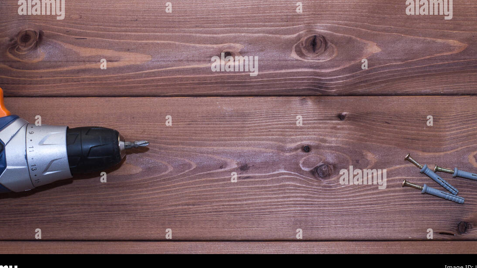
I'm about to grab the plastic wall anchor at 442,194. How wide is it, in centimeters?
0.6 cm.
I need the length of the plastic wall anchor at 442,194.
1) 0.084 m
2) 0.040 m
2
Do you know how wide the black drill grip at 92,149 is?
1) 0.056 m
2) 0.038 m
2
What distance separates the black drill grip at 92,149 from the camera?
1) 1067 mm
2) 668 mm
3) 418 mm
3
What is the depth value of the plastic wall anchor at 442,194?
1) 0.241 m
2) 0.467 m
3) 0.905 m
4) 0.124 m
2
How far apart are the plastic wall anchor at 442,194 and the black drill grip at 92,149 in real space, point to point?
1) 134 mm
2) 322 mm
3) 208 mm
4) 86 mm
2
